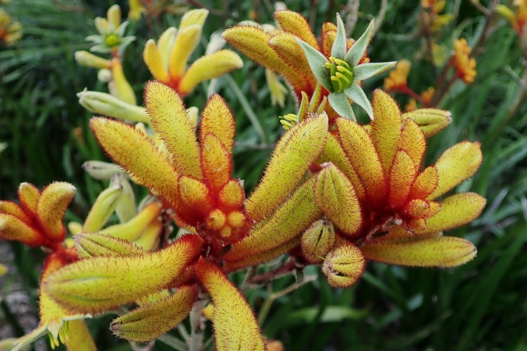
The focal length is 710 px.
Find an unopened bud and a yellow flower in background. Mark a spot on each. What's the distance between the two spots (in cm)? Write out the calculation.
Unopened bud: pixel (112, 107), depth ≈ 29.9 cm
Yellow flower in background: pixel (180, 54), depth ≈ 30.9 cm
Difference in the image plane ≈ 3.6 cm
Depth difference = 30.9 − 29.9 = 1.0 cm
Total distance = √(difference in the image plane² + depth difference²) = √(3.6² + 1.0²) = 3.7 cm
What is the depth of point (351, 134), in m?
0.227
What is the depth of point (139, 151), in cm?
22.3
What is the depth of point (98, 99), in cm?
29.6
